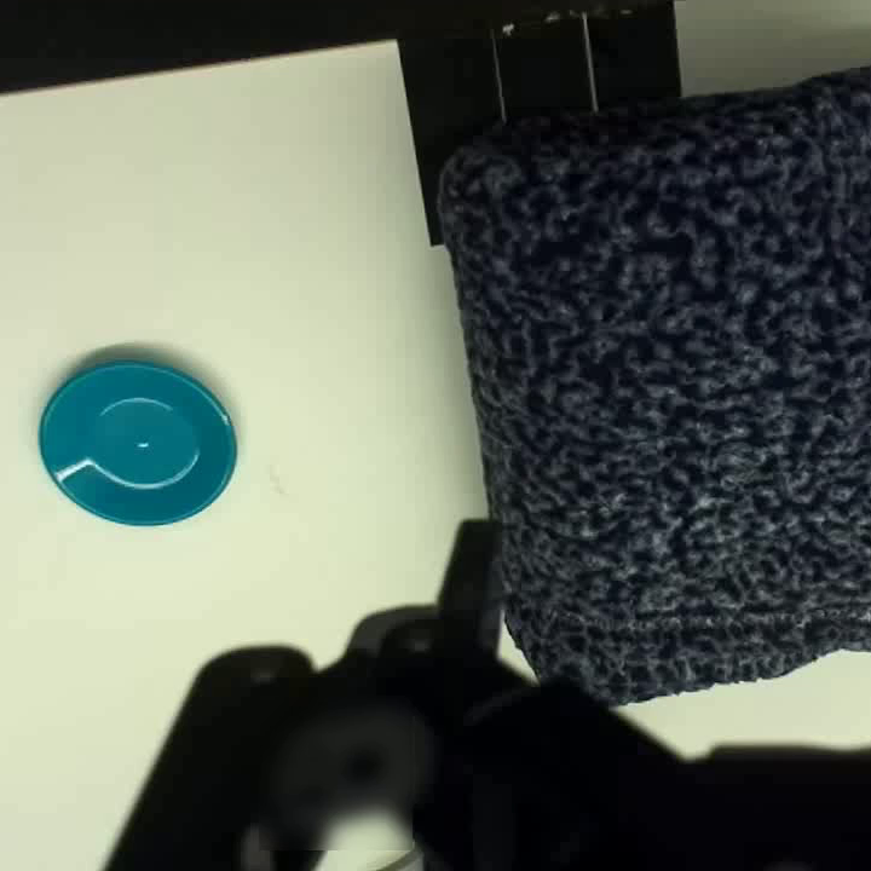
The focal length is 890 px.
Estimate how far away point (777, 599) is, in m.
0.458
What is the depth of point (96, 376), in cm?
47.3
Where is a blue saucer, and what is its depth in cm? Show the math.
Position in the image: (138, 444)
Edges: (117, 523), (157, 361)
Span in the image = √((157 − 117)² + (523 − 361)²) = 167 px
Physical span ≈ 9.7 cm
Distance from the camera = focal length × physical span / span in the image = 890 × 9.7 / 167 = 51.7 cm
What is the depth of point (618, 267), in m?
0.385
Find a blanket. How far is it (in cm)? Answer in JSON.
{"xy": [778, 364], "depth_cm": 40.3}
